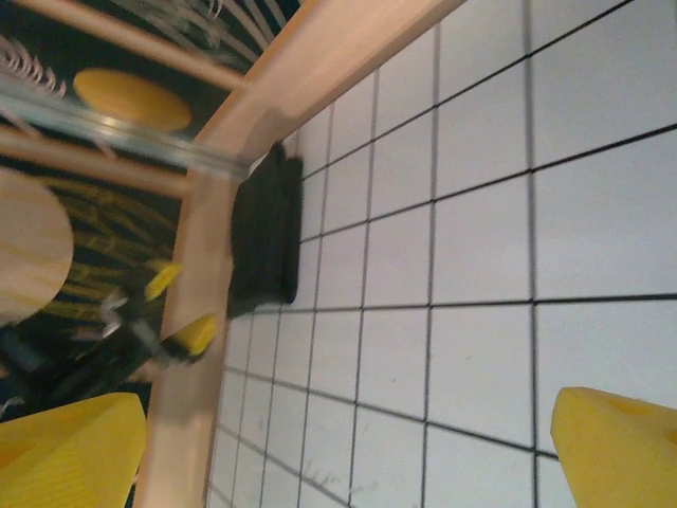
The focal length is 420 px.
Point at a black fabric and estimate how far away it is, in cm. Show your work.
Pixel: (267, 206)
Edges: (262, 303), (269, 151)
Size in the image = √((269 - 262)² + (303 - 151)²) = 152 px
Actual size ≈ 24.3 cm
Depth = focal length × actual size / size in the image = 420 × 24.3 / 152 = 67.1 cm
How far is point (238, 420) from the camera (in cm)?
67.9
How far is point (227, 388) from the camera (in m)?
0.741
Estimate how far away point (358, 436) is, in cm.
42.7
